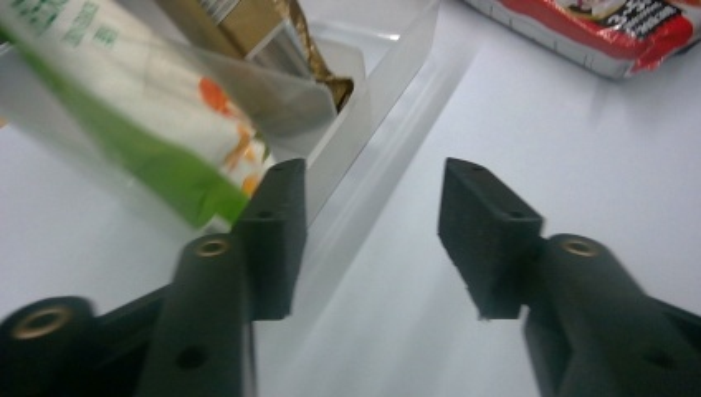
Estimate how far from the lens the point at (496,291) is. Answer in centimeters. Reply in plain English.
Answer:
Its depth is about 8.2 centimeters.
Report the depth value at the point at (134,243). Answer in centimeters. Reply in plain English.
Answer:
About 20.6 centimeters.
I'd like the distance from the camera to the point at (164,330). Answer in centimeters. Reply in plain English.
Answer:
The point at (164,330) sits about 5.6 centimeters away.
